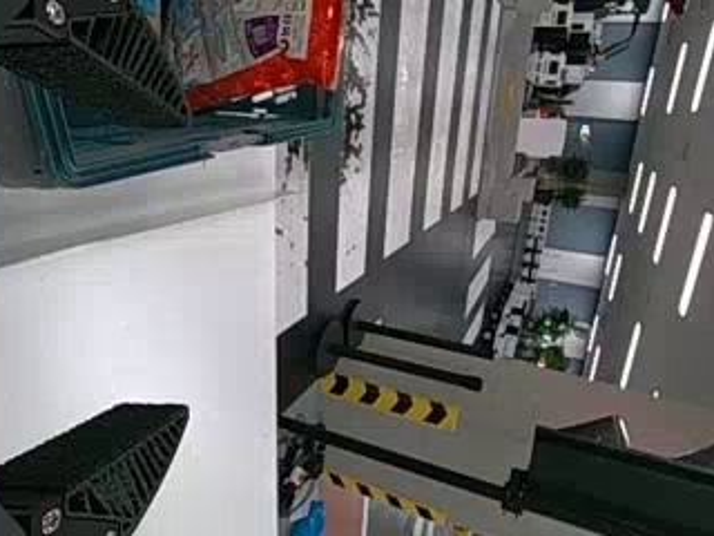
1. what is distance of point (358,327) to the camera
Answer in feet. Answer in JSON.
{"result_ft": 10.1}
2. what is distance of point (447,197) to the camera
Answer in feet. Answer in JSON.
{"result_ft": 15.9}
3. what is distance of point (469,284) to the camera
Answer in feet. Answer in JSON.
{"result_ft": 23.5}
4. what is distance of point (654,275) to the camera
Answer in feet. Answer in JSON.
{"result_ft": 24.9}
5. what is distance of point (708,30) to the camera
Answer in feet. Answer in JSON.
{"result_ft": 23.5}
